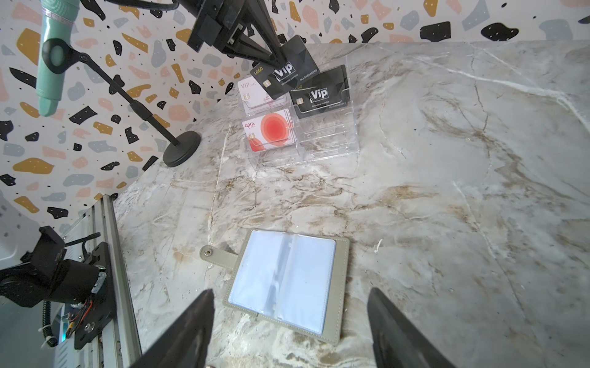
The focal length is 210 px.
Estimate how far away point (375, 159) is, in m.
0.311
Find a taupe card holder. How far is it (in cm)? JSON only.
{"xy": [216, 256], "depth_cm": 33.1}
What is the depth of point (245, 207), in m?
0.363
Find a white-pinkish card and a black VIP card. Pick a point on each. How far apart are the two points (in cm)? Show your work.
White-pinkish card: pixel (257, 101), depth ≈ 37.7 cm
Black VIP card: pixel (279, 81), depth ≈ 28.7 cm
Gap across the image ≈ 4.7 cm
Depth gap = 37.7 - 28.7 = 9.0 cm
Distance = sqrt(gap across the image^2 + depth gap^2) = sqrt(4.7^2 + 9.0^2) = 10.2 cm
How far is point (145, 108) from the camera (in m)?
0.482
